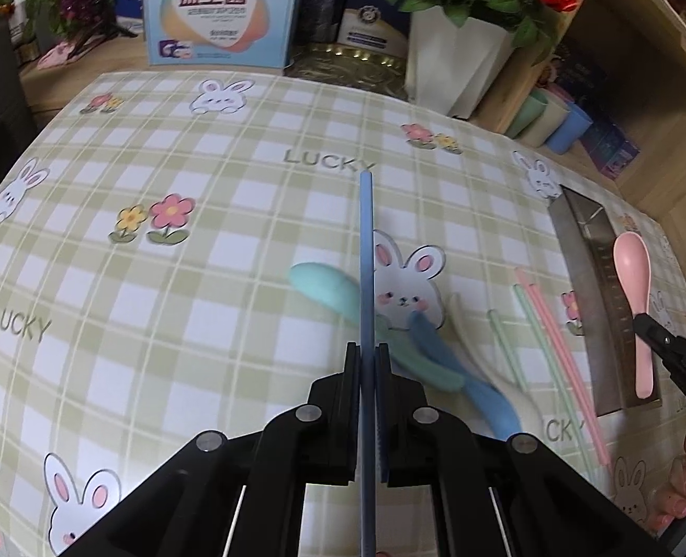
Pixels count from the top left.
pixel (329, 13) further from lens than the blue spoon at (472, 391)
Return a boolean.
Answer:
True
Looking at this photo, what's the depth of the blurred white spoon at (480, 361)? Give it in millimeters.
Answer:
The blurred white spoon at (480, 361) sits about 233 mm away.
Let me know the depth of the tray at (590, 256). Give it in millimeters.
Answer:
Looks like 269 mm.
How much distance separates the camera from the teal spoon at (326, 287)? Give it in millimeters.
Answer:
About 234 mm.
Say the depth of the pink spoon at (635, 281). Give it in millimeters.
Answer:
The camera is 194 mm from the pink spoon at (635, 281).
Report the point-to-point distance between the blurred white spoon at (480, 361) and pixel (596, 48). Give it in millimeters.
Answer:
approx 857 mm
Find the distance between the checked bunny tablecloth at (158, 287) and the camera. Give it in millimeters.
Answer:
Roughly 214 mm.
